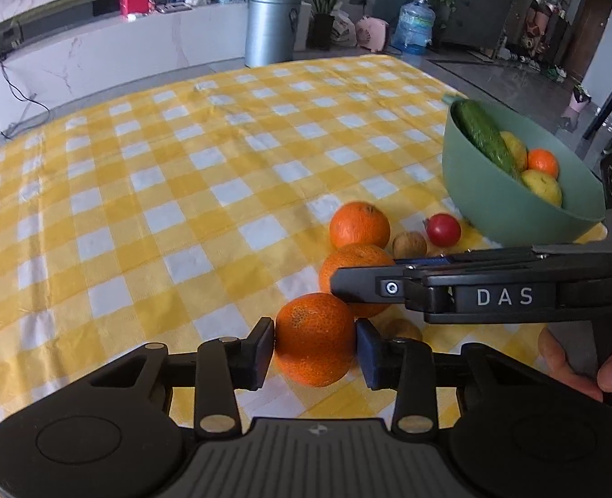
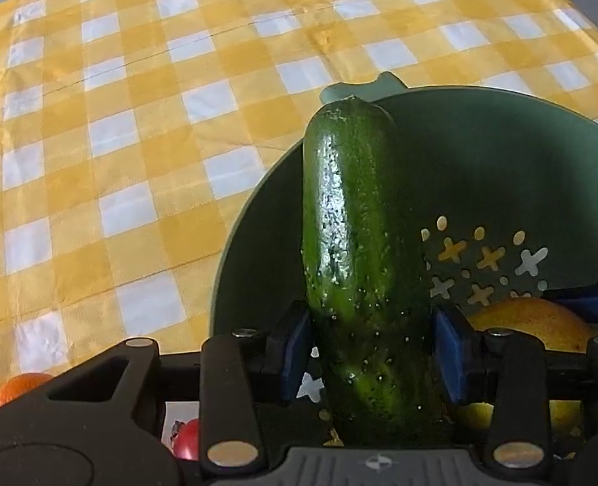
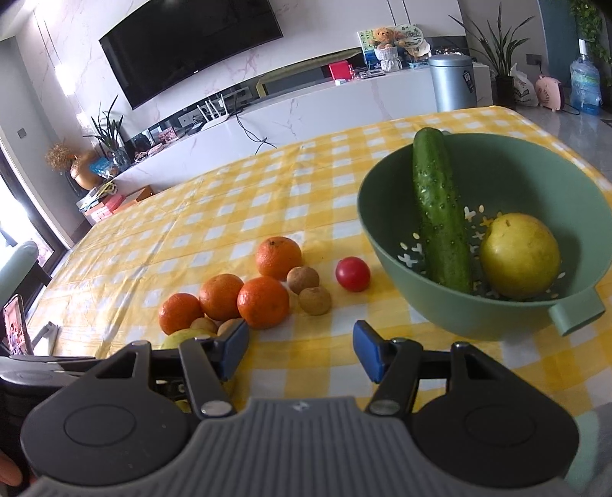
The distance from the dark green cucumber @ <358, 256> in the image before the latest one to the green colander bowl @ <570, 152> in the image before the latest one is 13 centimeters.
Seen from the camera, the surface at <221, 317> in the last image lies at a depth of 25 centimeters.
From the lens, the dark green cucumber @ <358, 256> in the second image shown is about 13 centimeters away.
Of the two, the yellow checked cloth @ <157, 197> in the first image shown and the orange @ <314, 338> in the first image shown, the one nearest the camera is the orange.
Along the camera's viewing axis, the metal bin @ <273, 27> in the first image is 133 centimeters out.
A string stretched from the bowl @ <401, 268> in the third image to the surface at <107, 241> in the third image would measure 66 centimeters.
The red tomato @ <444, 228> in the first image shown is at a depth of 26 centimeters.
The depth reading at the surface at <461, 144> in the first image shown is 25 centimeters.
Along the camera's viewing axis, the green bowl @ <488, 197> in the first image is 25 centimeters out.
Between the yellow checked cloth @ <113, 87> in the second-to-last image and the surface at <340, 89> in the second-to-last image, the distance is 18 centimeters.
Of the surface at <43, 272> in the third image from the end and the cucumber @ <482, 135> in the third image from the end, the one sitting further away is the cucumber @ <482, 135> in the third image from the end.
